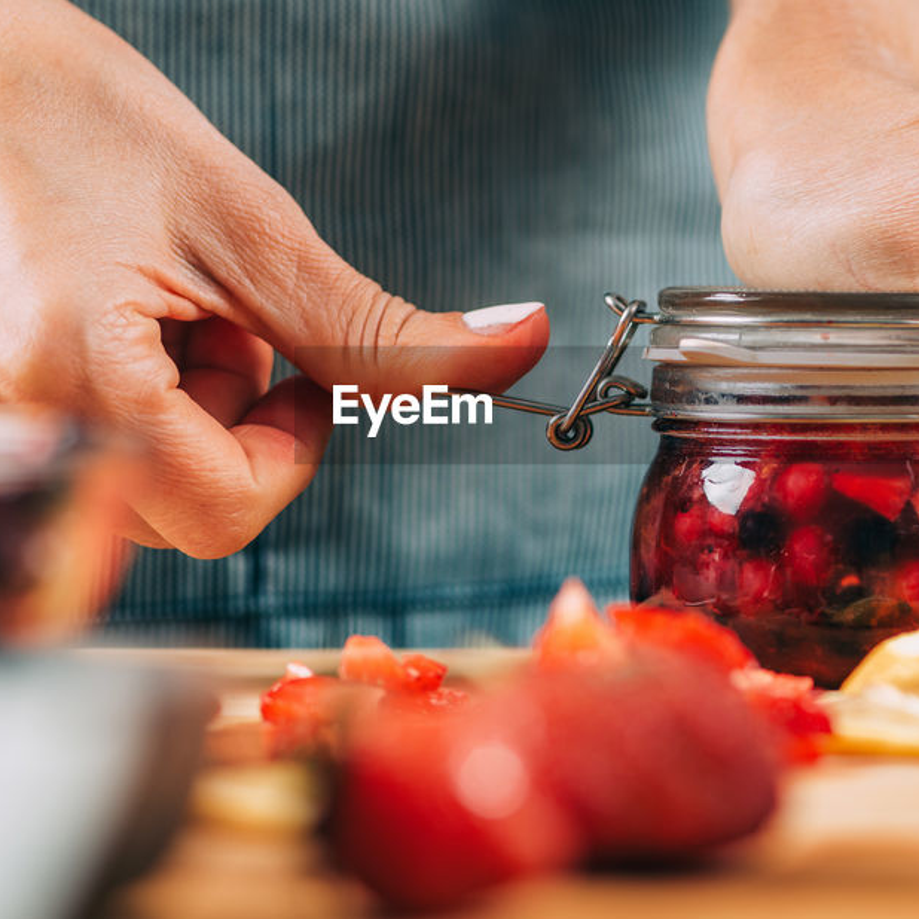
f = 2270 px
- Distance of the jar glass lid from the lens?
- 50.2 cm.
